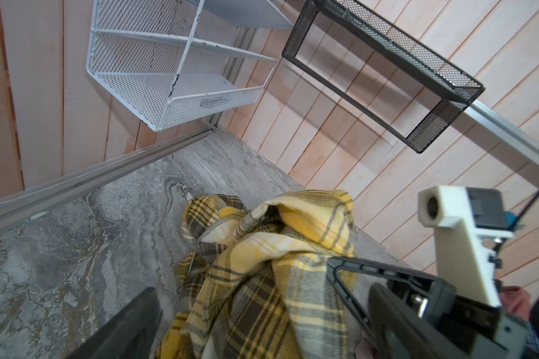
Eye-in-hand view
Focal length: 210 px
[request] Along the approach axis only, how far from the fingertips to the yellow plaid cloth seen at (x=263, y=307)?
[reply] approximately 5.5cm
[request] up or down, end-effector frame, gripper line to the yellow plaid cloth, how far
[reply] down by 8.9cm
[request] Need the left-right offset of the yellow plaid cloth wrt the fingertips.
[reply] right by 0.2cm
